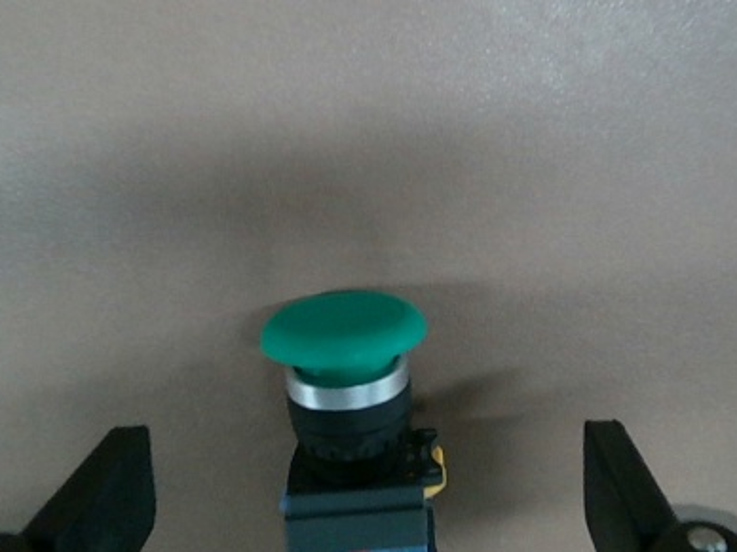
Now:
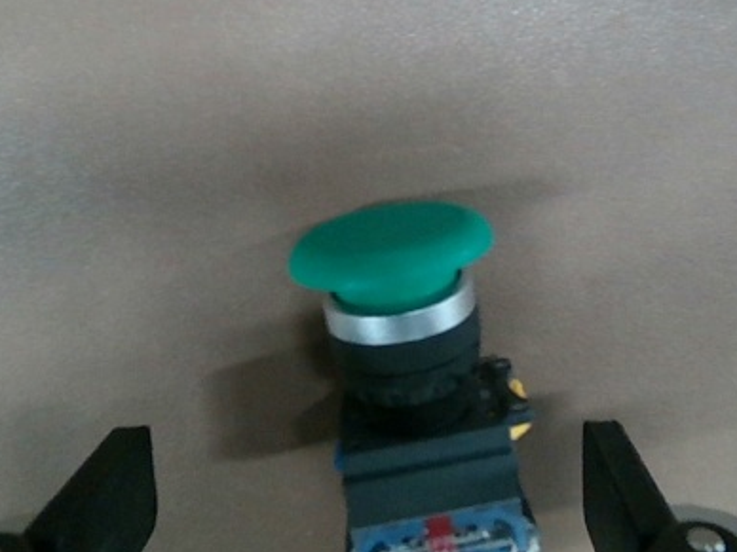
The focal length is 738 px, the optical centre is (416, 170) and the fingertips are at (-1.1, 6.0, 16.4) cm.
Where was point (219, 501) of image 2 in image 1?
[185, 523]
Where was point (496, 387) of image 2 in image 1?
[420, 452]
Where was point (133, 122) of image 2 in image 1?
[134, 171]
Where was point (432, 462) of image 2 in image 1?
[358, 510]
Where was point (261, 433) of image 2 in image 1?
[225, 469]
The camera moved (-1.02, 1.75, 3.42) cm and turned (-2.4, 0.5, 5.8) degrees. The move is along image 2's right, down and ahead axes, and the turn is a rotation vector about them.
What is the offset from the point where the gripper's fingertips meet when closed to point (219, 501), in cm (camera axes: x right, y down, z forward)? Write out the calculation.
Same point in image 1: (185, 523)
Lens distortion: small
Without the rotation = (185, 523) rotated by (2.4, -0.5, -5.8) degrees = (217, 508)
Disparity in y = 508 - 501 = 7 px, too small to triangulate
Depth ≈ 16.4 cm
Right of the camera = (x - centre x) × depth / focal length = (219 - 416) × 16.4 / 738 = -4.4 cm
Down from the camera = (y - centre y) × depth / focal length = (501 - 170) × 16.4 / 738 = 7.4 cm
Offset = (right, down, depth) - fingertips = (-4.4, 7.4, 16.4) - (-1.1, 6.0, 16.4) = (-3.3, 1.4, 0.0) cm
If I closed now, would that point be between the fingertips? maybe
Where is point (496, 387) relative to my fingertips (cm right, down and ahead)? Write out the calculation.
Same point in image 1: (420, 452)
Lens distortion: small
Without the rotation = (420, 452) rotated by (2.4, -0.5, -5.8) degrees = (440, 416)
Disparity in x = 440 - 496 = -56 px
Pixels from centre = 440 - 416 = 24 px
Depth = (focal length × move right - pixels from centre × move ahead) / disparity = (738 × (-1.02) - 24 × 3.42) / (-56) = (-752.76 - 82.08) / (-56) = -834.84 / (-56) = 14.9 cm
Right of the camera = (x - centre x) × depth / focal length = (496 - 416) × 14.9 / 738 = 1.6 cm
Down from the camera = (y - centre y) × depth / focal length = (387 - 170) × 14.9 / 738 = 4.4 cm
Offset = (right, down, depth) - fingertips = (1.6, 4.4, 14.9) - (-1.1, 6.0, 16.4) = (2.7, -1.6, -1.5) cm
If I closed now, would that point be between the fingertips? maybe
